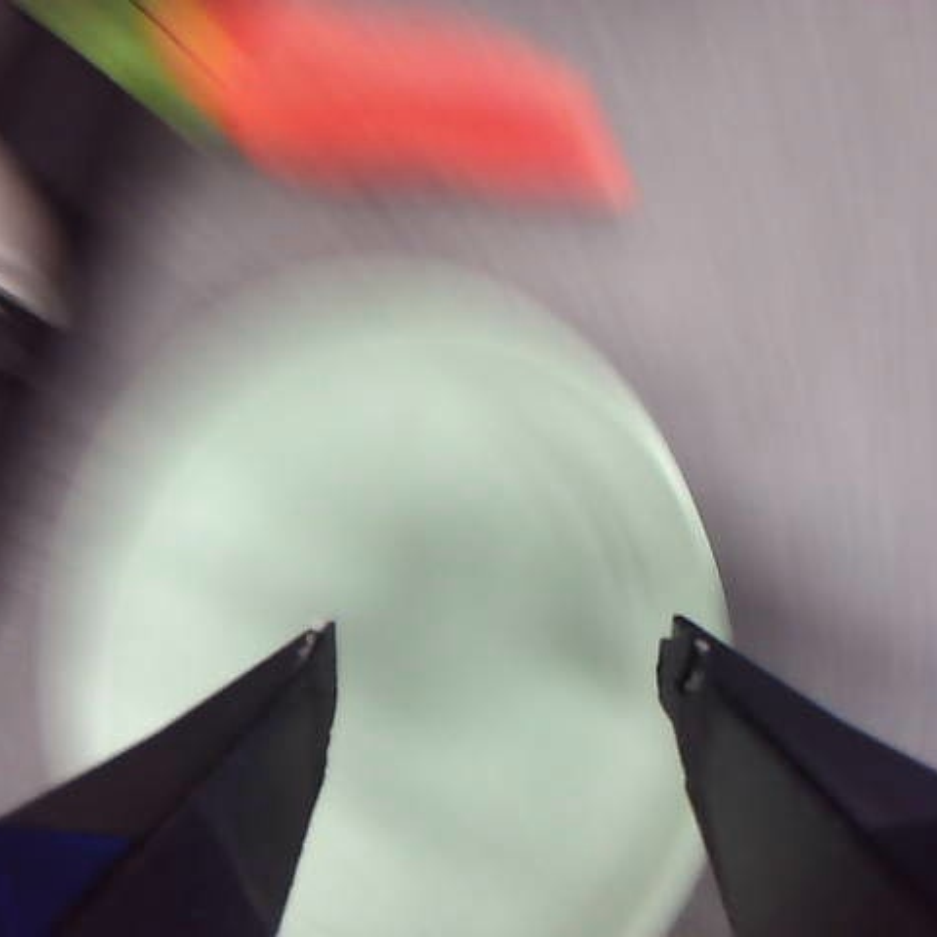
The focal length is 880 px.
The forward distance from the fingertips along the gripper's pointing direction to the green plate seen at (385, 449) is 157 mm.
The side of the gripper that the green plate seen at (385, 449) is on is the left.
